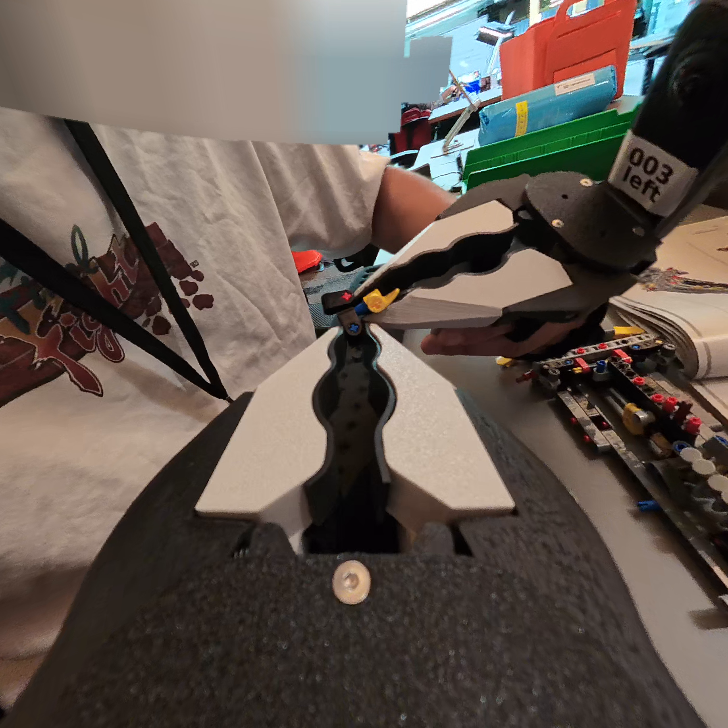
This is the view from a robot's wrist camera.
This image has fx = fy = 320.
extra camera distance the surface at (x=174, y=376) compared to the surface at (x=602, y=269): 3.4 inches
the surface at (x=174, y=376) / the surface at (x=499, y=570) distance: 10.1 inches
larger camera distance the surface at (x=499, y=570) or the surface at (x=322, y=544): the surface at (x=322, y=544)
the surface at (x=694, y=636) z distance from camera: 5.8 inches
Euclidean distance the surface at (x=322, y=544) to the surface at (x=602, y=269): 8.6 inches
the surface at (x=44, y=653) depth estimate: 8.6 inches
